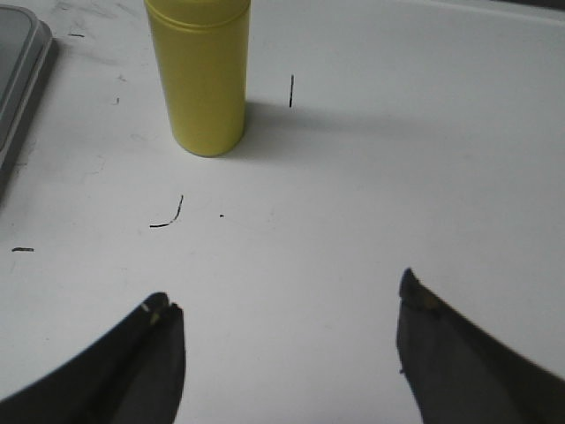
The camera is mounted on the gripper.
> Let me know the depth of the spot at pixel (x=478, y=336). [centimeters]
~9 cm.
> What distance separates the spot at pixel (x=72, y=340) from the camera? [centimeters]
~30 cm.
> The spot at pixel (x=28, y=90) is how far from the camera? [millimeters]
~359 mm.
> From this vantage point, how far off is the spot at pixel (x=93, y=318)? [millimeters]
~312 mm.
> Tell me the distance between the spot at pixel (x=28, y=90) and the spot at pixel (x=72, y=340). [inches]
~8 in.
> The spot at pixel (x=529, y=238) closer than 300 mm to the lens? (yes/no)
No.
